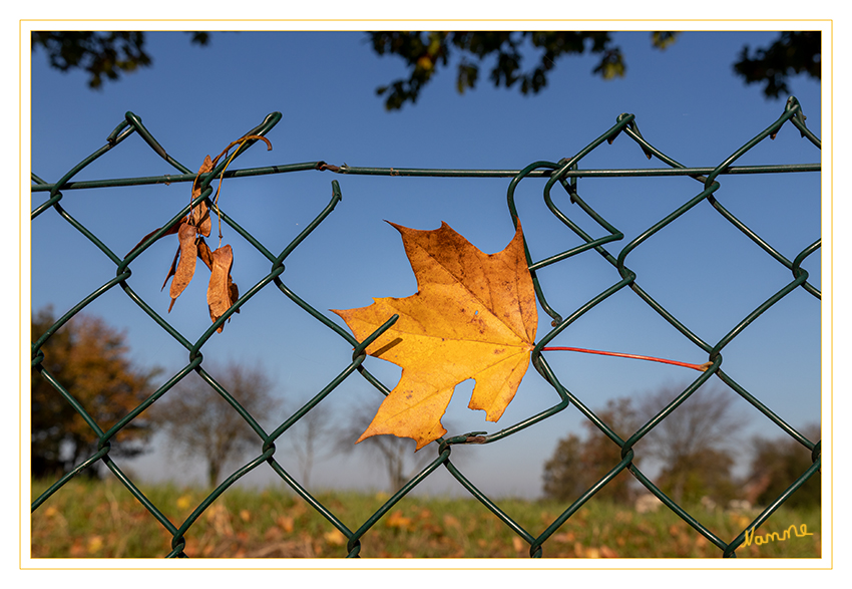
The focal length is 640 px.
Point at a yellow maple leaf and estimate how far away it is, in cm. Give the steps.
Position in the image: (452, 331)
Endpoints: (402, 435), (518, 225)
Apparent size = sqrt((518 - 402)**2 + (435 - 225)**2) = 240 px
Physical size ~ 11.0 cm
Depth = focal length * physical size / apparent size = 640 * 11.0 / 240 = 29.3 cm
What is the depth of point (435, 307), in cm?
29.3
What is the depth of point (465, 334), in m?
0.296
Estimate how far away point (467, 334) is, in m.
0.296
